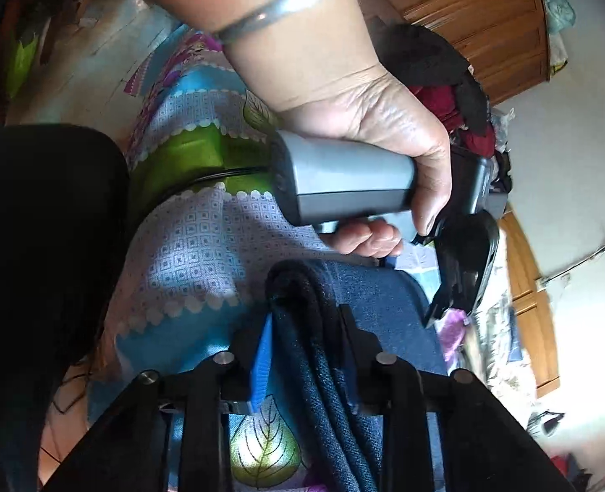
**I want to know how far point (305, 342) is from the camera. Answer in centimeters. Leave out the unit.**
11.2

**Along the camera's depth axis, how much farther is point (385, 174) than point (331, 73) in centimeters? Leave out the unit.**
3.0

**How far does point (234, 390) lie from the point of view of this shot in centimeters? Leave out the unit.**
6.8

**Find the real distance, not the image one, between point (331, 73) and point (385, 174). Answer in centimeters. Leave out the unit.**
5.7

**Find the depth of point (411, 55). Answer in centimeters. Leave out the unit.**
78.9

